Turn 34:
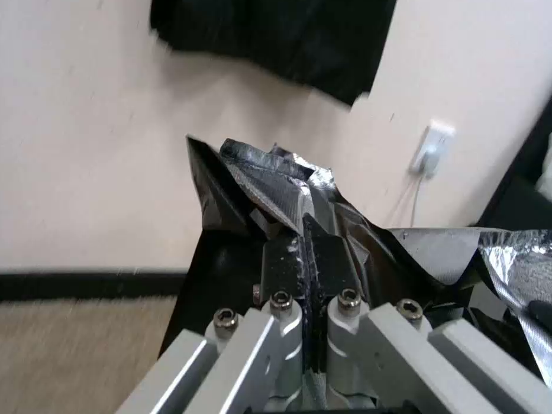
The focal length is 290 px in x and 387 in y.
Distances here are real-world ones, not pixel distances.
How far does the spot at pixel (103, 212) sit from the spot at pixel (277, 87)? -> 33.7 cm
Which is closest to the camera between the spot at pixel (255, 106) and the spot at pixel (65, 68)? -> the spot at pixel (65, 68)
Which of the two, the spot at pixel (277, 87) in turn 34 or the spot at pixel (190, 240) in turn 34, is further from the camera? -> the spot at pixel (190, 240) in turn 34
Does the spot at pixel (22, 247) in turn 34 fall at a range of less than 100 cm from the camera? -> yes
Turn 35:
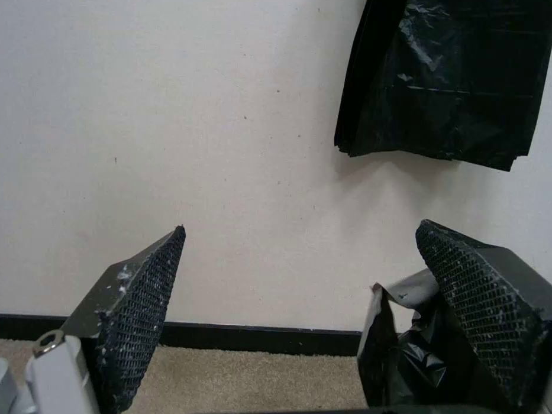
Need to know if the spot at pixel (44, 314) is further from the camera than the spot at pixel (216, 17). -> yes
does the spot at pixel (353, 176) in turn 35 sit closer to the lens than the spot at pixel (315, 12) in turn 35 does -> no
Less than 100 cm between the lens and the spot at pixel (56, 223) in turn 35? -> yes
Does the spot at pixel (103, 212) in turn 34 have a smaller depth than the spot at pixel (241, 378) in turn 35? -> yes
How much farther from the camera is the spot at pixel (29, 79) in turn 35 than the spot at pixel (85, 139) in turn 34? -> 8.9 cm
